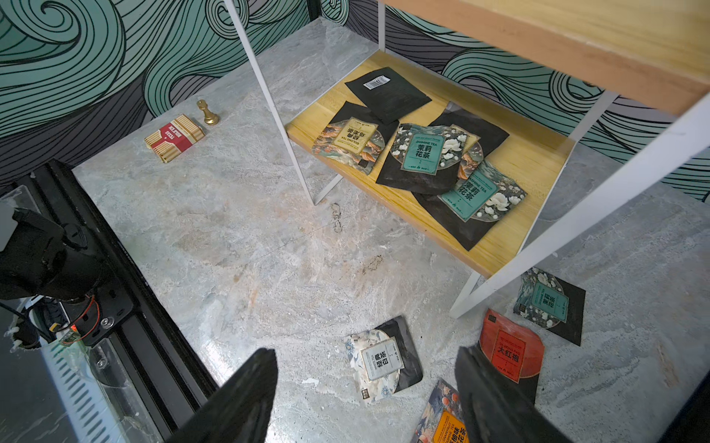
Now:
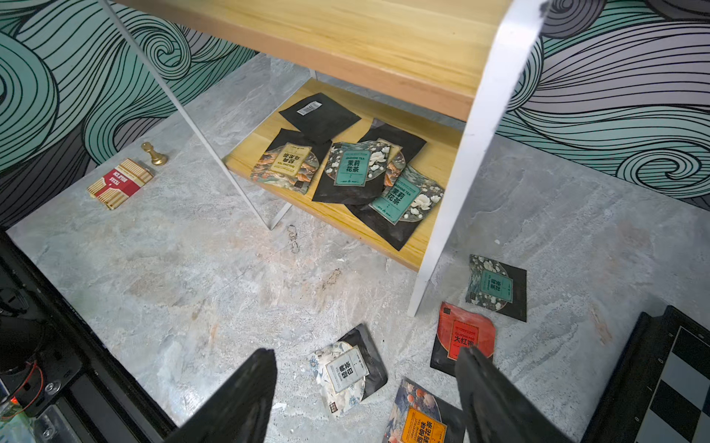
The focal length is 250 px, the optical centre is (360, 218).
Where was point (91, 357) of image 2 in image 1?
[140, 301]
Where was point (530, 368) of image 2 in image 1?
[579, 396]
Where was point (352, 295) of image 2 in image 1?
[393, 285]
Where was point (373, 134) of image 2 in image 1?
[446, 119]
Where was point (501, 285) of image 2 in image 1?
[555, 301]
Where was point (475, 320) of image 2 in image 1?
[523, 334]
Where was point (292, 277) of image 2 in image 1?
[333, 256]
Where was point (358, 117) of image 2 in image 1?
[429, 99]
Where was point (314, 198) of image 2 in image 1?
[378, 181]
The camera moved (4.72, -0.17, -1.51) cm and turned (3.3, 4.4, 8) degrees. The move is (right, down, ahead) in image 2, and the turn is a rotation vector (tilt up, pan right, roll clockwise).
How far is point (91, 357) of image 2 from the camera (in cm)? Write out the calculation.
Same point in image 1: (140, 301)
Lens distortion: small, but non-square pixels can throw off triangulation
Depth ≈ 35.9 cm
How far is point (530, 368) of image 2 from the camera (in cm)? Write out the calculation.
Same point in image 1: (579, 396)
Lens distortion: small, but non-square pixels can throw off triangulation
Depth ≈ 33.5 cm
